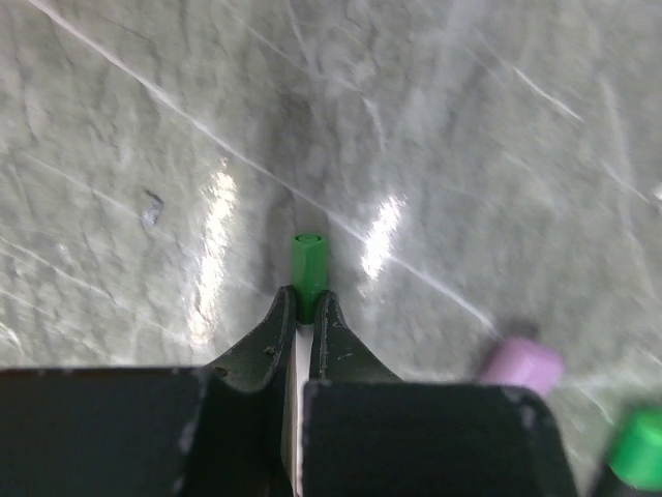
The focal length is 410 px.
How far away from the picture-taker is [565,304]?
6.58 inches

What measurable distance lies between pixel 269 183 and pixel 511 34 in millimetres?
92

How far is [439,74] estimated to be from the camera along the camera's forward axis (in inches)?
5.17

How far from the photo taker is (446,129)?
0.138 metres

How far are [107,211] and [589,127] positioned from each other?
17.1 cm

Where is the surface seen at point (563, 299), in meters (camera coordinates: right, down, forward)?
(0.097, 0.020, 0.166)

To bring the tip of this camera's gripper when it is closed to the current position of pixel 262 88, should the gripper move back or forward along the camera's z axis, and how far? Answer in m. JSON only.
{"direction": "back", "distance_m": 0.020}

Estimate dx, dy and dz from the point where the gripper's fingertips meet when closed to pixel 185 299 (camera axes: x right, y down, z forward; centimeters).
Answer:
(-4.9, 0.1, 0.5)

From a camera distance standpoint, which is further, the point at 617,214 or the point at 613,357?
the point at 613,357

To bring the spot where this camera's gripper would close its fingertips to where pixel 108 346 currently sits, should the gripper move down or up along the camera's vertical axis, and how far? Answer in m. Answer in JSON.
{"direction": "down", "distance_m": 0.020}

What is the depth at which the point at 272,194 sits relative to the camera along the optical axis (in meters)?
0.142

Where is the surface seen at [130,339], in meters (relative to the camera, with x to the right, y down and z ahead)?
(-0.078, 0.035, 0.158)

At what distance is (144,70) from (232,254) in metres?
0.066

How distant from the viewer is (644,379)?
18.5 centimetres

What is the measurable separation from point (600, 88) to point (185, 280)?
0.529ft

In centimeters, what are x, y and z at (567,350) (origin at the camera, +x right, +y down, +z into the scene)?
(10.4, 4.3, 17.6)

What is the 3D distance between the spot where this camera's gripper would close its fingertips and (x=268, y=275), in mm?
19

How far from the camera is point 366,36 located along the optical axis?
0.126 m

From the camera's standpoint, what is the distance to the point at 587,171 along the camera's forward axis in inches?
5.78

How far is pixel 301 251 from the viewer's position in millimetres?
136

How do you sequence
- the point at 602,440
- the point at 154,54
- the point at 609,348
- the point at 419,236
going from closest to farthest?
the point at 154,54
the point at 419,236
the point at 609,348
the point at 602,440

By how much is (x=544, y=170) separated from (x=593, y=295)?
2.40 inches

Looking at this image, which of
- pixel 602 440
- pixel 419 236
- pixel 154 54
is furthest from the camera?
pixel 602 440

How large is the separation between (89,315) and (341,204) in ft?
0.344

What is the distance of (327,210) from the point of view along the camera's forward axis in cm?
14.5

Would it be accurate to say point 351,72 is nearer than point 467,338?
Yes

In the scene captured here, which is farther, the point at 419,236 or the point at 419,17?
the point at 419,236
